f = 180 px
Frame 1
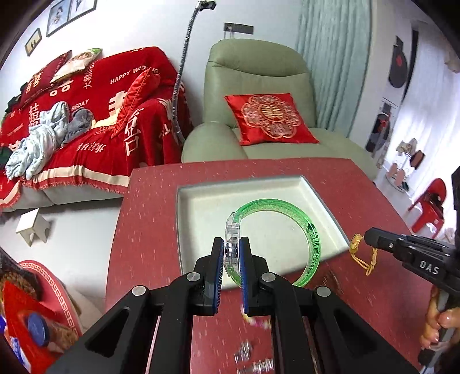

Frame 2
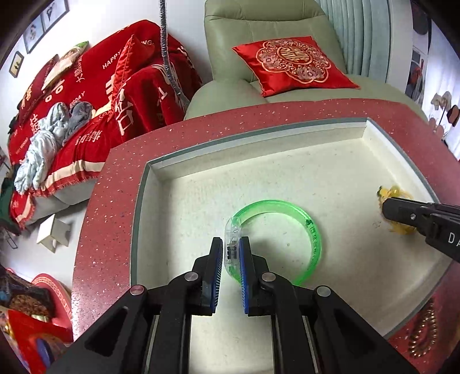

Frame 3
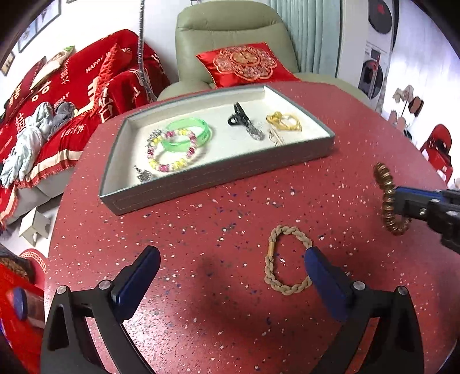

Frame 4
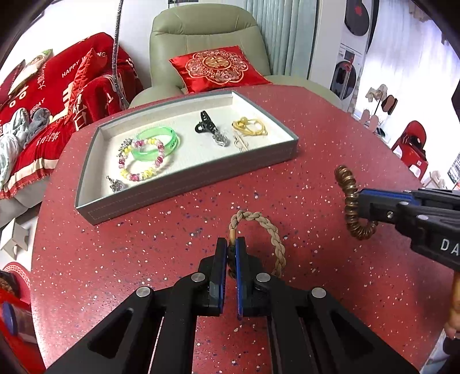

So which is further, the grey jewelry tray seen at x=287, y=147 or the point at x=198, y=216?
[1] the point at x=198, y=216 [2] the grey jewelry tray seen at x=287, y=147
2
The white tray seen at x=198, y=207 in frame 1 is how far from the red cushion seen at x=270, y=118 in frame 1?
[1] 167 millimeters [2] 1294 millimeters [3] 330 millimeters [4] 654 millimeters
4
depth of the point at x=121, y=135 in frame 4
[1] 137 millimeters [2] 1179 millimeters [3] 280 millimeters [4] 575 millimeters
3
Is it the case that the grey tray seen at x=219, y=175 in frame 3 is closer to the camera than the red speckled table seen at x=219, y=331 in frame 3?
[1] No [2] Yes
1
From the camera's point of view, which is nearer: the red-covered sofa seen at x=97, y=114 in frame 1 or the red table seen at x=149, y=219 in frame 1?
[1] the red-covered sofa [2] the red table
2
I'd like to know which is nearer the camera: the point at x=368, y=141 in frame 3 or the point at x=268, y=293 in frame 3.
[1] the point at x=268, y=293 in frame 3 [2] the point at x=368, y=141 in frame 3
1
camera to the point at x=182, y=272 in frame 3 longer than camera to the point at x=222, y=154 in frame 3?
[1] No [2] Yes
1
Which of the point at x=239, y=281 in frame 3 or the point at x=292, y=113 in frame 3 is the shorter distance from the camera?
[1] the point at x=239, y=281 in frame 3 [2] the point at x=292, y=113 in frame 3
1
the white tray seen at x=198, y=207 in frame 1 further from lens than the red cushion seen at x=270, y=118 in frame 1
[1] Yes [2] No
2
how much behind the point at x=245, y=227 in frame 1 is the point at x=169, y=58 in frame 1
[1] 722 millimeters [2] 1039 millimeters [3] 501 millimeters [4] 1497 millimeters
1
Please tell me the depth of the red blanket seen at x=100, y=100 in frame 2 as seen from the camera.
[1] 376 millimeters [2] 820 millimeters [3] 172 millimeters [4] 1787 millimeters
2
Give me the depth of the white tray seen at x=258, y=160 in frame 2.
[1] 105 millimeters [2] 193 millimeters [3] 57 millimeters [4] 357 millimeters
2
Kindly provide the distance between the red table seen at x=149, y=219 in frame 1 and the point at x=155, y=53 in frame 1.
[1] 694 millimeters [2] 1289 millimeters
2
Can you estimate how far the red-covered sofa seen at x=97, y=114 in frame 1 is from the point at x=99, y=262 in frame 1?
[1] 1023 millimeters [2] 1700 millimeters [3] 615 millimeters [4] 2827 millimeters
1
